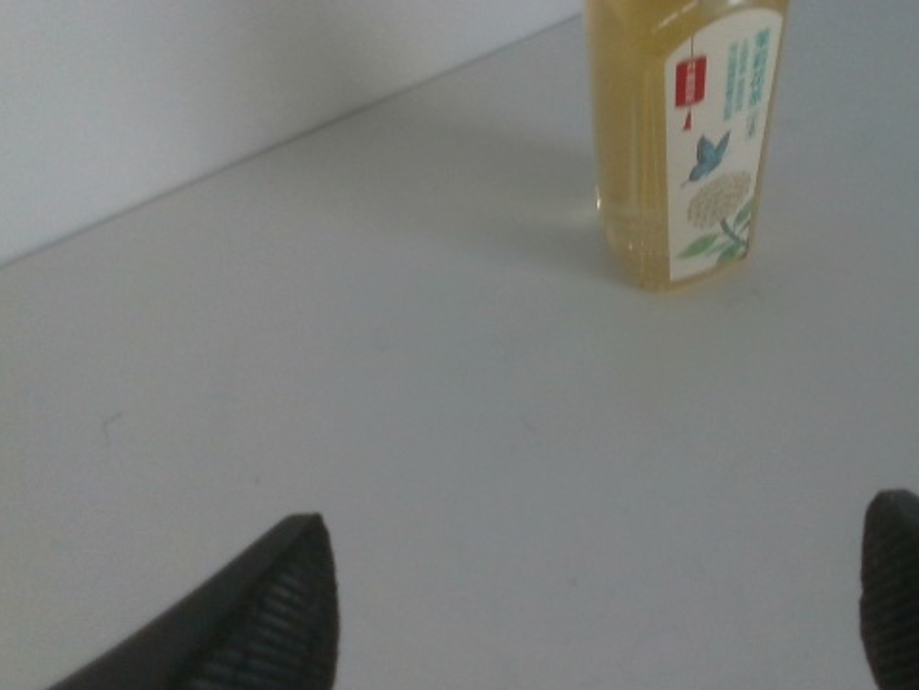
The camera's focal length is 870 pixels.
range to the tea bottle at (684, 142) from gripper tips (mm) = 219
